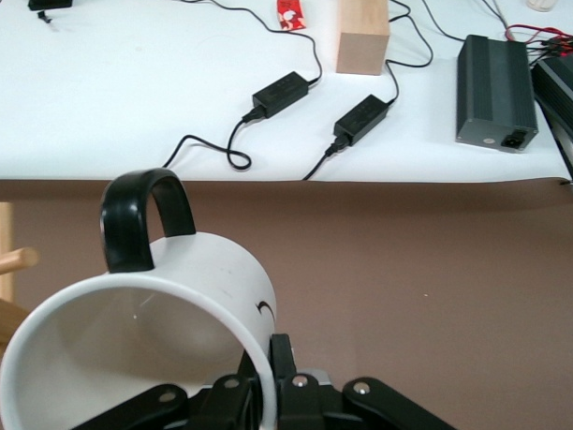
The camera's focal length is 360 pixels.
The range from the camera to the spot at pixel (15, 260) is 176 mm.
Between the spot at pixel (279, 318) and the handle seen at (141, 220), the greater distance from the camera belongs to the spot at pixel (279, 318).
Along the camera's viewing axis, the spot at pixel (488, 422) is 426 mm out.
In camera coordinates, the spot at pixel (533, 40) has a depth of 805 mm.
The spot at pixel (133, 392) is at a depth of 181 mm.
